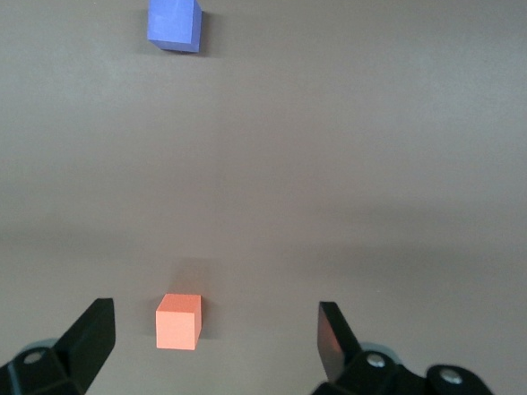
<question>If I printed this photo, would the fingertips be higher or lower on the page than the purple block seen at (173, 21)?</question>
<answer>Lower.</answer>
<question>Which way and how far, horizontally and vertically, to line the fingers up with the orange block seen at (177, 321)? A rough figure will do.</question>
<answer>Left: 3in; down: 8in.</answer>
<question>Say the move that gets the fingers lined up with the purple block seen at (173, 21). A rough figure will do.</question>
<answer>Left: 3in; up: 9in.</answer>
